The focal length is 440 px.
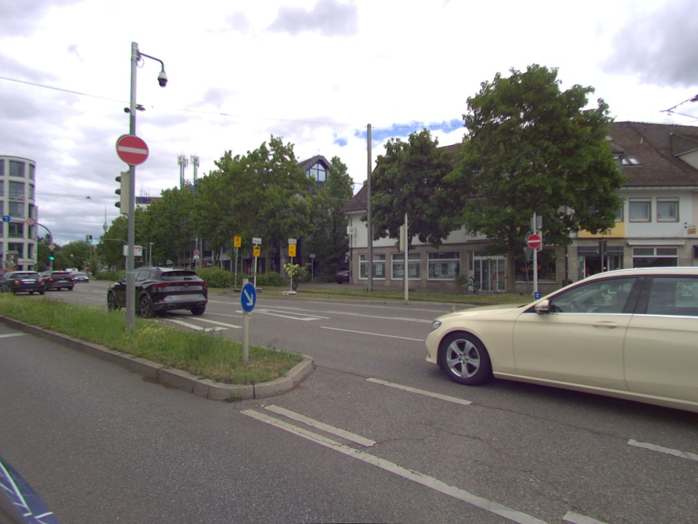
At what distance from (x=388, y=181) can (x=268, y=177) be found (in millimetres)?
21625

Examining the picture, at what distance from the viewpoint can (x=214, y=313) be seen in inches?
511

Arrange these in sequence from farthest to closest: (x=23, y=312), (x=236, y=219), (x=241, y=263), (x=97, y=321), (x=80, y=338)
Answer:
(x=241, y=263) → (x=236, y=219) → (x=23, y=312) → (x=97, y=321) → (x=80, y=338)

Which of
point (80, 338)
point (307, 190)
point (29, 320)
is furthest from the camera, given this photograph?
point (307, 190)

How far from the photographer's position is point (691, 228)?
2634 cm

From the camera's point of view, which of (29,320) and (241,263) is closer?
(29,320)

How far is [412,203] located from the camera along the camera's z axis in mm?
24857

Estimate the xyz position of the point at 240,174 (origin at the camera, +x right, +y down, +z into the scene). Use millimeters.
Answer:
(-10116, -7908, 40566)

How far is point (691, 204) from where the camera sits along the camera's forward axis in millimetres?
26854

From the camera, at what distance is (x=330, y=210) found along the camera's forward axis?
4520 centimetres

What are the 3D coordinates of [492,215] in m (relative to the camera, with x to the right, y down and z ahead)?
(7.14, -2.26, 21.53)

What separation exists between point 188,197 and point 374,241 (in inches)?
1836

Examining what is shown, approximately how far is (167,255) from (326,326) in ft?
220

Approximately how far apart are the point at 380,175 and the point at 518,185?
30.5ft

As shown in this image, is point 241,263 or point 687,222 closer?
point 687,222

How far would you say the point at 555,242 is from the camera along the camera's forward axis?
69.0ft

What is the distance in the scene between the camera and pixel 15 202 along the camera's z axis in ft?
246

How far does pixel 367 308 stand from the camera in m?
17.8

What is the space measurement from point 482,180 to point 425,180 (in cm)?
313

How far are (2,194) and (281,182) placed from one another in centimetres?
6557

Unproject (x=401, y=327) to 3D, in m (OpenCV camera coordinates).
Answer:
(1.32, 1.63, 11.06)

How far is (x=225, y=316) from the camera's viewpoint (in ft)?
46.1

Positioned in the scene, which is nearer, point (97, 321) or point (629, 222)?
point (97, 321)
